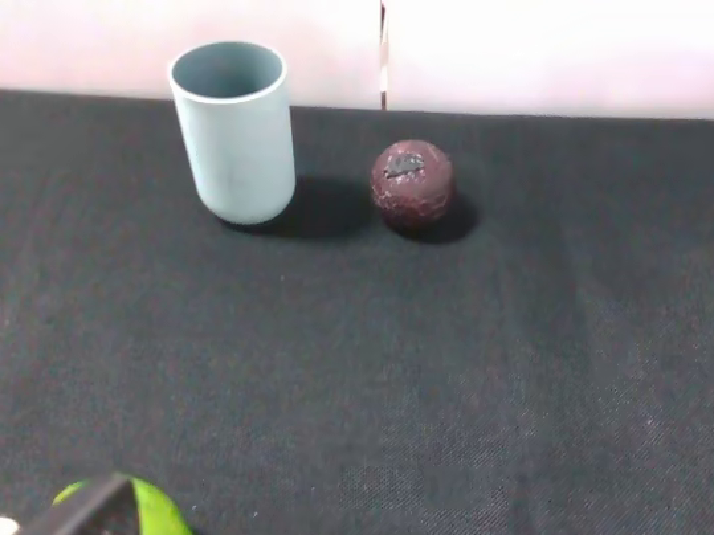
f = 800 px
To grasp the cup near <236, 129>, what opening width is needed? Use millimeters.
66 mm
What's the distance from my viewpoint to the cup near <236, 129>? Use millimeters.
494 mm
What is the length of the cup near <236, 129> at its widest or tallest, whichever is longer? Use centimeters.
11.7 cm
